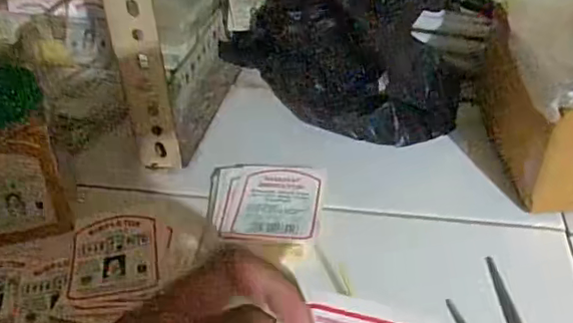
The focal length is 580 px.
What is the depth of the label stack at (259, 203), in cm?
40.9
